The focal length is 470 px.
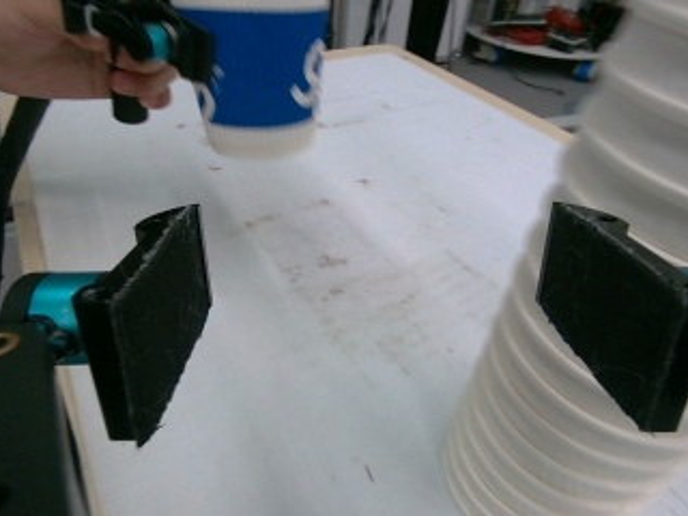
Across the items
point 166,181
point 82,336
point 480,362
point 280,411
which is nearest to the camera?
point 82,336

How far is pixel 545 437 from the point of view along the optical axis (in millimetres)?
155

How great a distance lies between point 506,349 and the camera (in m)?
0.162

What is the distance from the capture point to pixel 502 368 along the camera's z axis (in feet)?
0.544

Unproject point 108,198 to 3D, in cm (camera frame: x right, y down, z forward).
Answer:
(-19.3, -4.8, 37.9)

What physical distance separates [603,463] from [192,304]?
0.136 metres

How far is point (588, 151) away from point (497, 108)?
1.666 feet

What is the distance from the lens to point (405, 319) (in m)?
0.302

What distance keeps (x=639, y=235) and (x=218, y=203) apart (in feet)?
1.089

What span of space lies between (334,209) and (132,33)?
0.215 m

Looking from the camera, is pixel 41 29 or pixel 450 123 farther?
pixel 450 123

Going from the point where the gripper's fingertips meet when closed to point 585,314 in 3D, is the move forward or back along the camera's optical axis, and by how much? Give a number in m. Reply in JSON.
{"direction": "back", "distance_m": 0.019}

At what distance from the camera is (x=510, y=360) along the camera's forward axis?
0.522 ft

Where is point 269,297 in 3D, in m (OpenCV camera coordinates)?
(-0.049, 0.026, 0.308)

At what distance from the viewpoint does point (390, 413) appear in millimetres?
250

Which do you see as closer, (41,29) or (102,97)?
(41,29)

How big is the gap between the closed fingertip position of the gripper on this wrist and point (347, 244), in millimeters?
245

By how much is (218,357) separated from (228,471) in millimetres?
68

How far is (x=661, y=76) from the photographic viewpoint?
0.096m

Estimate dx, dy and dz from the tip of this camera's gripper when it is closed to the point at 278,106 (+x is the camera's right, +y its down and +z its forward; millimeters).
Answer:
(-38, -79, 109)

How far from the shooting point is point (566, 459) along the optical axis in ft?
0.507

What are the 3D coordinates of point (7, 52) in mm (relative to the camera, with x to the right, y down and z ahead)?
(-200, -122, 272)

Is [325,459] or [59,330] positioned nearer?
[59,330]

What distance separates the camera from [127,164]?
1.387ft

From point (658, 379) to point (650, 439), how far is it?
7.8cm

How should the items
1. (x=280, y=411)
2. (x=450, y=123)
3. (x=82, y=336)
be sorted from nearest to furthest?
(x=82, y=336), (x=280, y=411), (x=450, y=123)

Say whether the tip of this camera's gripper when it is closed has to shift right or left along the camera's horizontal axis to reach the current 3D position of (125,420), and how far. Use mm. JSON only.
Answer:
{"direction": "left", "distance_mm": 41}
